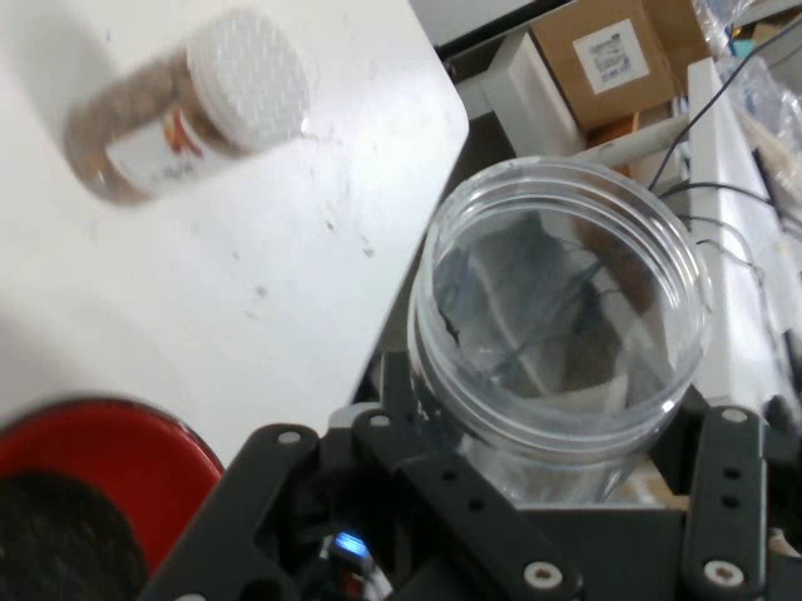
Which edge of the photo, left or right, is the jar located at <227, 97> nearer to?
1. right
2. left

2

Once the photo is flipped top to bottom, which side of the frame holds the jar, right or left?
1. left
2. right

1

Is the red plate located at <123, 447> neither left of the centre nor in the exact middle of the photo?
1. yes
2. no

2

